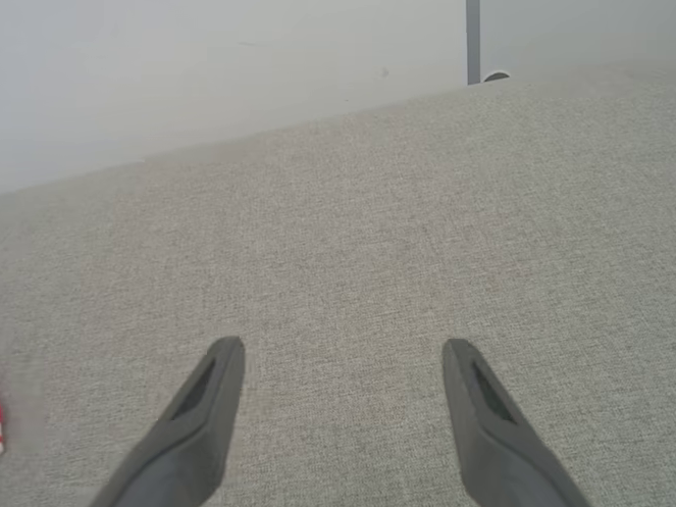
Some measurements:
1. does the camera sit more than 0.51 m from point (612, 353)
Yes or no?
No.
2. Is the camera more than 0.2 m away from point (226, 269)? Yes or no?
Yes.
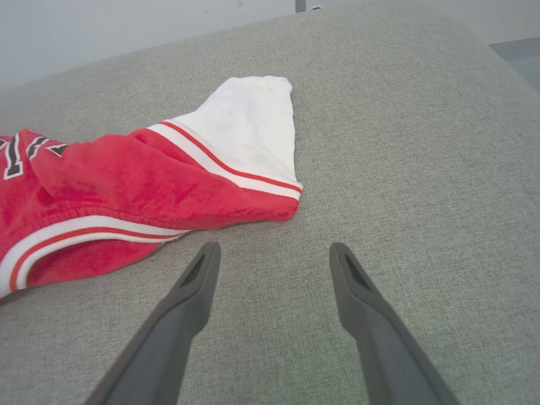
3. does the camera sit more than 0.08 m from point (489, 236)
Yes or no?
Yes.
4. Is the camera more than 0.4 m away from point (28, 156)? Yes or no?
No.
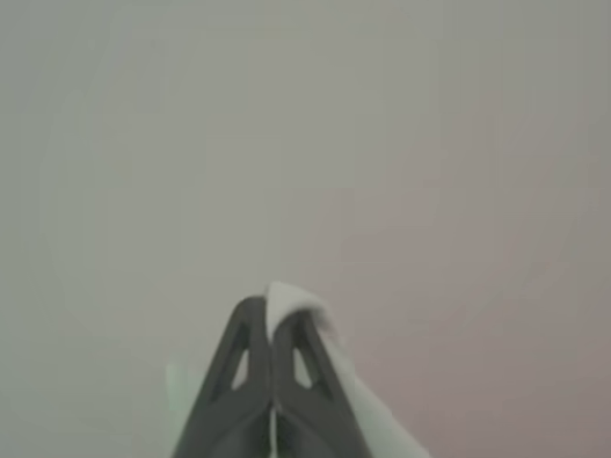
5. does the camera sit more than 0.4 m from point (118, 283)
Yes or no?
No.
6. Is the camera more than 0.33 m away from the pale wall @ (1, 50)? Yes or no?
No.
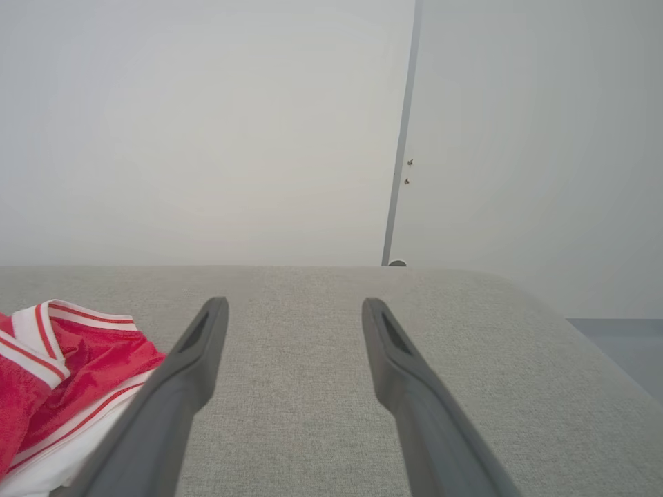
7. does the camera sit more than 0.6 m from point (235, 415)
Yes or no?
No.
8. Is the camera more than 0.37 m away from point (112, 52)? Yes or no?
Yes.
